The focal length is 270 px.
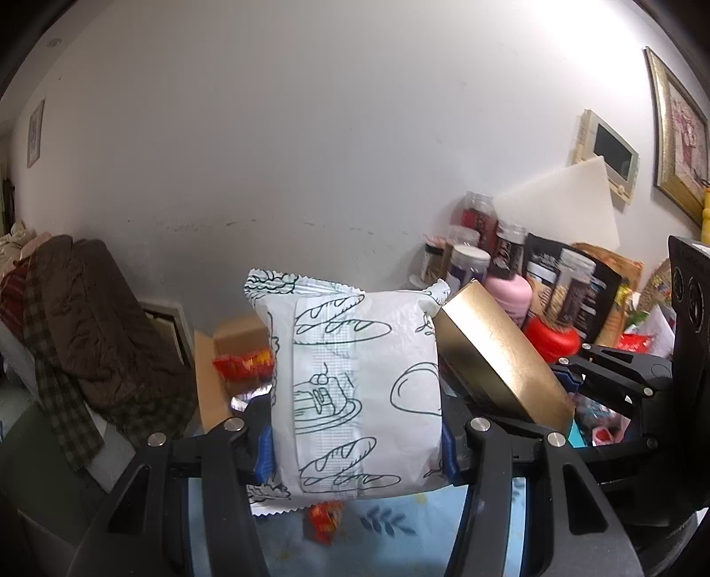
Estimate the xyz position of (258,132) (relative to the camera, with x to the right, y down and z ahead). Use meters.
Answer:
(-0.206, -0.363, 0.487)

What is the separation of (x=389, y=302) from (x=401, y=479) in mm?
60

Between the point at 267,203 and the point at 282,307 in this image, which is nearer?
the point at 282,307

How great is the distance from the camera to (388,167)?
498 millimetres

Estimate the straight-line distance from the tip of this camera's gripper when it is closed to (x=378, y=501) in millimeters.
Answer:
240

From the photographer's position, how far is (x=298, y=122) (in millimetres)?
470

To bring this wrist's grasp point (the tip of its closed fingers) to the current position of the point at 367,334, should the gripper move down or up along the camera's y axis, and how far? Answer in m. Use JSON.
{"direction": "up", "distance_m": 0.023}

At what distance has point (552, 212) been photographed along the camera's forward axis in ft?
1.473

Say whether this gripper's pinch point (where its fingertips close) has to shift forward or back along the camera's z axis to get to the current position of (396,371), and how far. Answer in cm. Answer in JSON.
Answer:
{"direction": "back", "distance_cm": 4.9}

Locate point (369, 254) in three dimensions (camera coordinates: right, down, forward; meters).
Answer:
(0.035, -0.100, 0.594)

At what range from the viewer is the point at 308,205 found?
21.96 inches

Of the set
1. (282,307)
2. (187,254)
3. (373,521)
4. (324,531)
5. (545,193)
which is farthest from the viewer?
(187,254)

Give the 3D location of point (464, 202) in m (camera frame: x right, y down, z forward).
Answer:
(0.229, -0.202, 0.505)

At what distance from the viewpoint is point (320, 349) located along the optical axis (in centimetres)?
8.7

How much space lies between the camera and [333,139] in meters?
0.482

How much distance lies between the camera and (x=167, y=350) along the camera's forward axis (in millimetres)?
696

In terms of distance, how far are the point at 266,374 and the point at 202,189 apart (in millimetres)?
510

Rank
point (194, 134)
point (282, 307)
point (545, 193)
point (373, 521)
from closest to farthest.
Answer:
point (282, 307) → point (373, 521) → point (545, 193) → point (194, 134)

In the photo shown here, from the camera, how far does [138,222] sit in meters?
0.623

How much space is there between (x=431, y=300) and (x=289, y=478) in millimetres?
79

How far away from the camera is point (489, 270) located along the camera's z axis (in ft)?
1.590

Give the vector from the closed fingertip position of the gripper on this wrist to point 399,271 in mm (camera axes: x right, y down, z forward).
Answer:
(102, -98, 472)

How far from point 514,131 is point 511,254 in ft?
0.886

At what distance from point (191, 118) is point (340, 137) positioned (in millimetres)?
390

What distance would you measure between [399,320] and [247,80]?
646 mm

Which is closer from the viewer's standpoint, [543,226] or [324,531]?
[324,531]

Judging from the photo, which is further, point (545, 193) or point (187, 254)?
point (187, 254)
